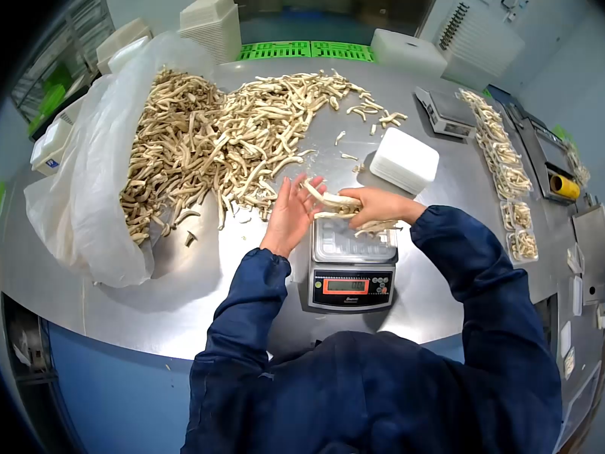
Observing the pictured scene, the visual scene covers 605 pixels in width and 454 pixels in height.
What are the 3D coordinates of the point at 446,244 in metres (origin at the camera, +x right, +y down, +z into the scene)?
(0.220, 0.025, 0.310)

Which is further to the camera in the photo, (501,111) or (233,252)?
(501,111)

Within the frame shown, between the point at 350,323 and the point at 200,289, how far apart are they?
1.244ft

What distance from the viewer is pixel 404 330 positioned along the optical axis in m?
0.49

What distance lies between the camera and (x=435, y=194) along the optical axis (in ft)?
2.09

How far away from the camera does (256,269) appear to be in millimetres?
346

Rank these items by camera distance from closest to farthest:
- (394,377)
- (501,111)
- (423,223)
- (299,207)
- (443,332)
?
(394,377)
(423,223)
(299,207)
(443,332)
(501,111)

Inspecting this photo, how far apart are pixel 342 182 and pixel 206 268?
16.90 inches

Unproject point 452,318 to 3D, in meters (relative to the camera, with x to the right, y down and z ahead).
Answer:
(0.389, 0.239, 0.485)

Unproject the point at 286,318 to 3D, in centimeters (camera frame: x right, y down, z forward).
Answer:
(-4.3, 21.7, 52.8)

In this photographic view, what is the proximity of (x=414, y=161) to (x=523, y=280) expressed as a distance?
1.367 ft

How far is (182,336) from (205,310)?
0.333 ft

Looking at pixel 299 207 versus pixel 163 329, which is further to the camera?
pixel 163 329

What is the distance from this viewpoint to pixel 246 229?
57.6 centimetres

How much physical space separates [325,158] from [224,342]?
53.8 centimetres

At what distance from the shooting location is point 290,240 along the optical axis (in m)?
0.40

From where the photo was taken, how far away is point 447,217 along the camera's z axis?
0.31m

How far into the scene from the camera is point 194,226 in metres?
0.58

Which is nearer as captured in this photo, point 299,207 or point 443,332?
point 299,207

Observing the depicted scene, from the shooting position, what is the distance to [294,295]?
1.756 ft

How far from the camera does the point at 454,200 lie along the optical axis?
2.061 feet

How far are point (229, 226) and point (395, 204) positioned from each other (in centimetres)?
40.7

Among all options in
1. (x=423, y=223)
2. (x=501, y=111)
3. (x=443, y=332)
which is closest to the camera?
(x=423, y=223)
